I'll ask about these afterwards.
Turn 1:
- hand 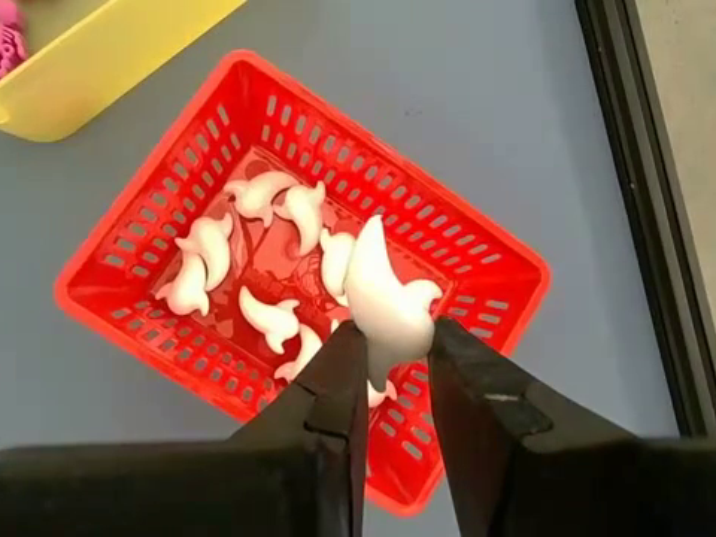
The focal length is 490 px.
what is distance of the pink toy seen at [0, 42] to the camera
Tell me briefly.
20.2 cm or so.
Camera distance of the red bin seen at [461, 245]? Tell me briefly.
The camera is 21.2 cm from the red bin seen at [461, 245].
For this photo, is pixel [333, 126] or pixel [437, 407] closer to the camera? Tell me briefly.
Pixel [437, 407] is closest.
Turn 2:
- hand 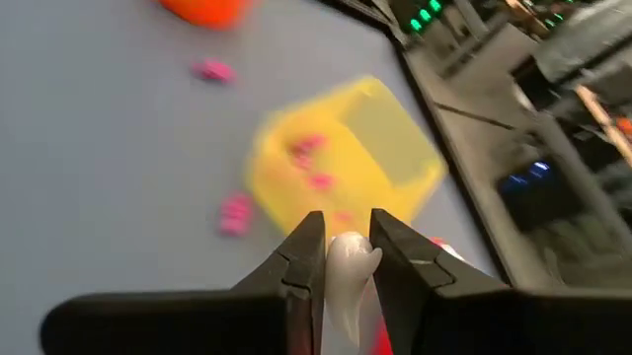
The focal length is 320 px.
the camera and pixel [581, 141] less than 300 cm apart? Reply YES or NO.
YES
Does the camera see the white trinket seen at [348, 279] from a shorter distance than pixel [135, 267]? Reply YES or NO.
YES
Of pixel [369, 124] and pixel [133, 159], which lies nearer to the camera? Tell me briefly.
Going with pixel [133, 159].
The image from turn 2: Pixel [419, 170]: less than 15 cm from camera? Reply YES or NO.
NO
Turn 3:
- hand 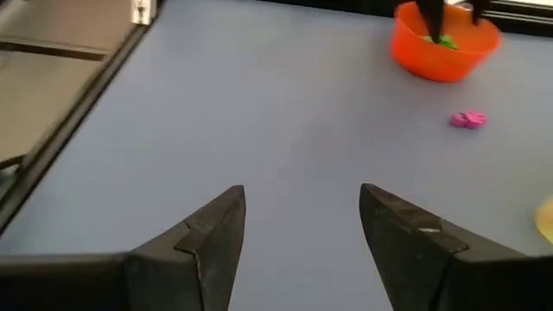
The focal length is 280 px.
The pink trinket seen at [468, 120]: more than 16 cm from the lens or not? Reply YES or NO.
YES
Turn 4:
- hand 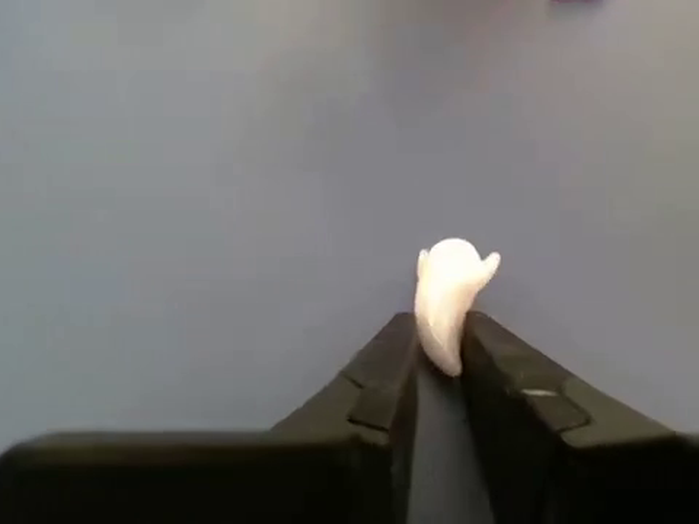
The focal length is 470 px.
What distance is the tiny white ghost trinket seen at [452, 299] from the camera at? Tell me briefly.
Somewhere near 11.1 cm.
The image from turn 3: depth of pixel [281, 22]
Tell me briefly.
The camera is 39.1 cm from pixel [281, 22].
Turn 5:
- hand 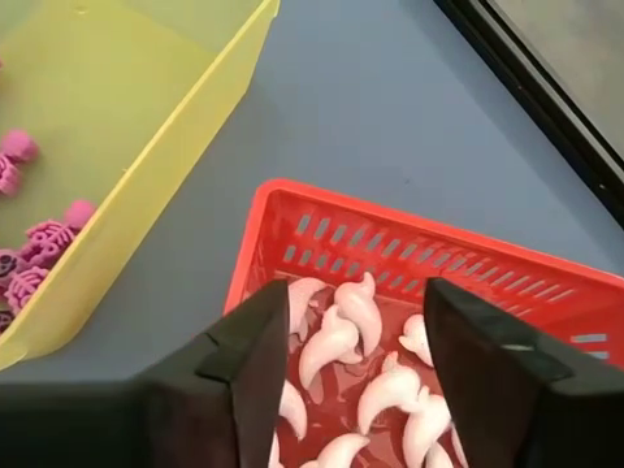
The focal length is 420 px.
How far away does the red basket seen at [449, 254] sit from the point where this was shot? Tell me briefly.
It's roughly 16.2 cm from the lens.
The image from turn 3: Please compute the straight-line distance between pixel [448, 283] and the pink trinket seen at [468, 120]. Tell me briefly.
Close to 26.9 cm.
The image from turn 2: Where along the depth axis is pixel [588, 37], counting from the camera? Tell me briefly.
Depth: 224.6 cm.
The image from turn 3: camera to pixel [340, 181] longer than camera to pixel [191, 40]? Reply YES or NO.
NO
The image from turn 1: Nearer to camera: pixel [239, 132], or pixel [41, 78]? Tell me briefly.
Closer: pixel [41, 78]
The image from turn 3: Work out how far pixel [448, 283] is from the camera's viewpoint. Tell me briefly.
It's about 6.0 cm away.
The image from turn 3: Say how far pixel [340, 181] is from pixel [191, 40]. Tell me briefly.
Approximately 25.6 cm.
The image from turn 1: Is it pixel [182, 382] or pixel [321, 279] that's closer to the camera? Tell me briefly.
Looks like pixel [182, 382].
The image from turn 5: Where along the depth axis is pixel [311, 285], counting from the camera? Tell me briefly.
The depth is 18.3 cm.
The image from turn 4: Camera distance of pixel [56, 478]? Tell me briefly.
I'd say 3.8 cm.
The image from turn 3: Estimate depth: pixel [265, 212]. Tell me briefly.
Depth: 20.8 cm.
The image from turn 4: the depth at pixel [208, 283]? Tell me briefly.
It's 12.3 cm away.
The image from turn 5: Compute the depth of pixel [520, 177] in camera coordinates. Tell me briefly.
Somewhere near 24.2 cm.
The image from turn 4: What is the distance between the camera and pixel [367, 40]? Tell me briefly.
It's about 20.0 cm away.
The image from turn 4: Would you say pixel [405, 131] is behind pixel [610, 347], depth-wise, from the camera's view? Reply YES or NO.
YES
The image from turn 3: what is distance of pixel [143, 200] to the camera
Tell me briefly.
Approximately 20.6 cm.
